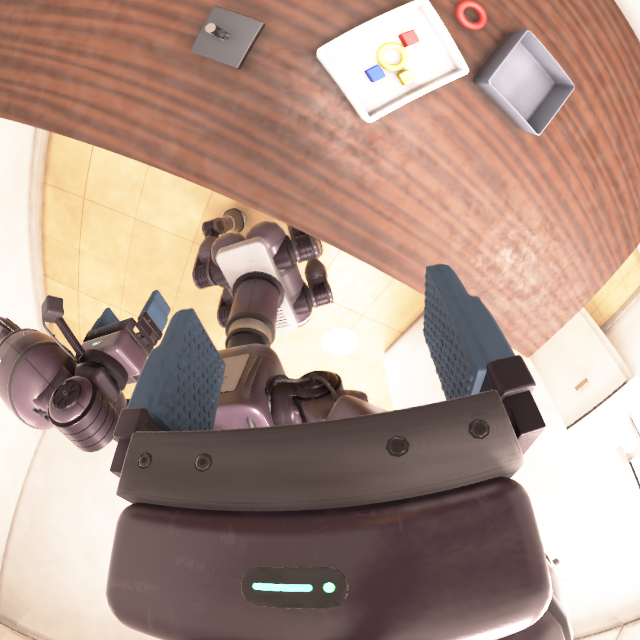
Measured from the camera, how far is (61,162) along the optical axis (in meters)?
1.184

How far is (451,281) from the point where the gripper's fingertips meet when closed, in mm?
58

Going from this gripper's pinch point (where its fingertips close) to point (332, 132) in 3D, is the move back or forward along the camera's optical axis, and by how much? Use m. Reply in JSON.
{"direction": "forward", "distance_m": 0.386}

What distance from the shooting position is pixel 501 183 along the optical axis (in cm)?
57.4

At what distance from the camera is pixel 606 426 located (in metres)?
1.518

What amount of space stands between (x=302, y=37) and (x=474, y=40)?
32.6 centimetres

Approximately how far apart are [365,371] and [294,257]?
1.520 meters

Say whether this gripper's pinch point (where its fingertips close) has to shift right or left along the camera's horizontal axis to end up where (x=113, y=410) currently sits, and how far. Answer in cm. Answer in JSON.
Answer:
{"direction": "left", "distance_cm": 23.6}

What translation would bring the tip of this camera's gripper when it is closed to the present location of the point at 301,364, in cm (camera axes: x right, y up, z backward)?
(-13.6, -33.4, -220.1)

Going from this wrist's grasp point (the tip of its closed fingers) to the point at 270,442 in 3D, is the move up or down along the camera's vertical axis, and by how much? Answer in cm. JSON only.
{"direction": "down", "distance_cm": 2.6}

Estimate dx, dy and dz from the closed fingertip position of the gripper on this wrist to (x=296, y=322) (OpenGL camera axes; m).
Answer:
(-0.091, -0.009, -1.115)

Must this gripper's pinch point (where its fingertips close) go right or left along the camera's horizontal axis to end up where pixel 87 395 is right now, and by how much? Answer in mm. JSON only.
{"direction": "left", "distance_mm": 237}

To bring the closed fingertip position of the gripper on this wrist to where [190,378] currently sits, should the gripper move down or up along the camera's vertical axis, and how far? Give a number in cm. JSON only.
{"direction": "down", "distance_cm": 2.2}

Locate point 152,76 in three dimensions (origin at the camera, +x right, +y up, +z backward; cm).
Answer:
(-31.9, 46.3, -40.6)

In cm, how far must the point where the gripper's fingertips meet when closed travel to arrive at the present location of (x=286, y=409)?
47.5

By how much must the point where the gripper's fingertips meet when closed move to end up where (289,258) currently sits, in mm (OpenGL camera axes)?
(-105, 217, -954)

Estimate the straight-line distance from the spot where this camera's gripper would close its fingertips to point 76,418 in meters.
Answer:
0.283

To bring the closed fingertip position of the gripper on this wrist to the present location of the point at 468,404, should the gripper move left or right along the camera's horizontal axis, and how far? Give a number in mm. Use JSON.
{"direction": "right", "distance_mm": 35}

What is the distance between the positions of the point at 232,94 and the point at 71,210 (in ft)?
5.428

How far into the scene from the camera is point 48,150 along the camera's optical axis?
1115mm
